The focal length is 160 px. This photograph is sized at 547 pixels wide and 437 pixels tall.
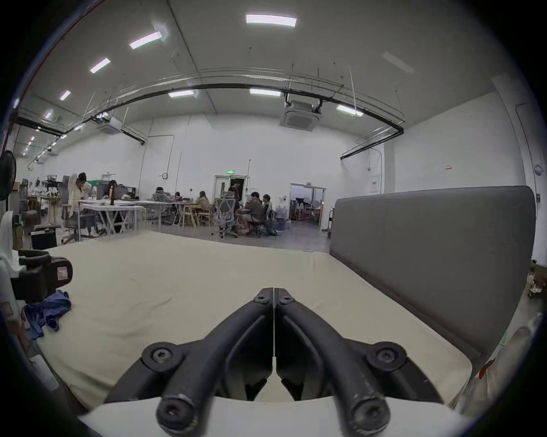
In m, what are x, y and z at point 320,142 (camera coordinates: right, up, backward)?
(2.320, 3.758, -7.229)

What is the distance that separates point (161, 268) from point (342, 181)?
819.8 centimetres

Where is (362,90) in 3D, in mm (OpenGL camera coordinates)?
(2997, 4301, -3761)

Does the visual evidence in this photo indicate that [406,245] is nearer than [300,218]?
Yes

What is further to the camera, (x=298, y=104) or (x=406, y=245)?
(x=298, y=104)

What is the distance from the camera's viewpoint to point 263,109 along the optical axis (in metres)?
6.30

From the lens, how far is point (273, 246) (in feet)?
12.20

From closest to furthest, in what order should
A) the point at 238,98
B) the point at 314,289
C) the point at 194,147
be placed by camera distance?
the point at 314,289, the point at 238,98, the point at 194,147

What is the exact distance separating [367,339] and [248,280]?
1.887 feet

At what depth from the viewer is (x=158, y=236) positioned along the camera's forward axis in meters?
1.28

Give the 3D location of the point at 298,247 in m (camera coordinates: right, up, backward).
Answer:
(0.617, -0.710, -3.962)

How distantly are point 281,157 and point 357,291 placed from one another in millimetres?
7236

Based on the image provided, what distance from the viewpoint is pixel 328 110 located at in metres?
5.69

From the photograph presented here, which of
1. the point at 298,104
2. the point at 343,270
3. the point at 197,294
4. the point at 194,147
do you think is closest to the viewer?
the point at 197,294

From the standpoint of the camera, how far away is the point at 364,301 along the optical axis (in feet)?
1.92

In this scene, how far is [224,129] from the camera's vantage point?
677.8 centimetres

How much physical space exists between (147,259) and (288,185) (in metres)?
6.96

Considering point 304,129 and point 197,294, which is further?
point 304,129

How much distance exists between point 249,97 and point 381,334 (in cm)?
751.2

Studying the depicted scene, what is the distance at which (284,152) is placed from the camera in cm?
715.2

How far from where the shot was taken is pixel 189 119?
6523mm

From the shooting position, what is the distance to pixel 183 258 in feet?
2.91

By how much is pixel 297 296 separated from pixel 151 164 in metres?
9.22
